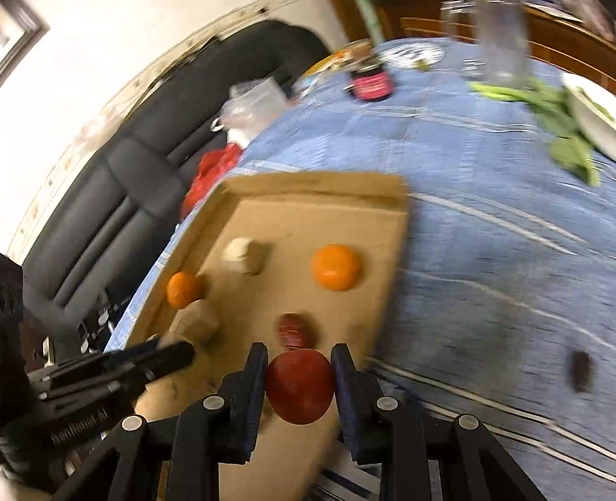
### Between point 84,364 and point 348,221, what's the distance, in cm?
24.2 centimeters

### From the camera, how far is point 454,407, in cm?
12.8 centimeters

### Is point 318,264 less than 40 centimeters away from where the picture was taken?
yes

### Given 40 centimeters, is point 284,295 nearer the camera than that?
yes

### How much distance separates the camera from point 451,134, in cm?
25.0 centimeters

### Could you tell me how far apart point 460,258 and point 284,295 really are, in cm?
13.9 centimeters

